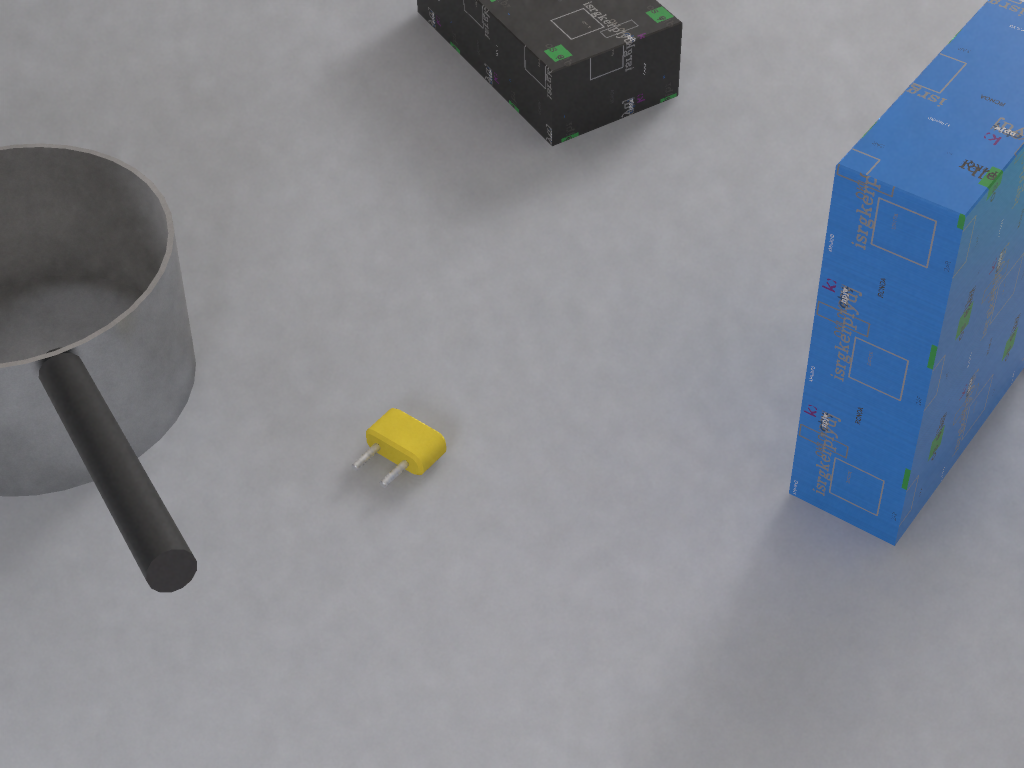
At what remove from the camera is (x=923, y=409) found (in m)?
0.82

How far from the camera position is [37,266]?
3.367ft

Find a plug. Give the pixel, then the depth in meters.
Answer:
(402, 444), 0.923 meters

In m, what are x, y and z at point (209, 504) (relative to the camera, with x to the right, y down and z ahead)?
(-0.153, 0.061, 0.918)

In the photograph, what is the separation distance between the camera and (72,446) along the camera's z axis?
0.91 meters

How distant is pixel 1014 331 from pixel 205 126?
514mm

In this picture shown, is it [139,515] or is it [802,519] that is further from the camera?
[802,519]

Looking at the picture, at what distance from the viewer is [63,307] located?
1.01 meters

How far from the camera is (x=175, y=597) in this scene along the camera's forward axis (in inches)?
34.55

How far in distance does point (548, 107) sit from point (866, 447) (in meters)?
0.34

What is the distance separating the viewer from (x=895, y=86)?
1148 mm

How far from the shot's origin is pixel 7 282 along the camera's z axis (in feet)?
3.37

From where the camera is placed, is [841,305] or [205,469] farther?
[205,469]

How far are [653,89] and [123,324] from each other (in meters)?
0.40

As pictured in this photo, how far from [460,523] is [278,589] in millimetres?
96

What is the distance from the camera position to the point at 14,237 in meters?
1.01

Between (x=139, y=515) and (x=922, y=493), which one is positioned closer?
(x=139, y=515)

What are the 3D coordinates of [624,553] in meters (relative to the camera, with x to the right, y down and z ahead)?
(0.055, 0.083, 0.892)
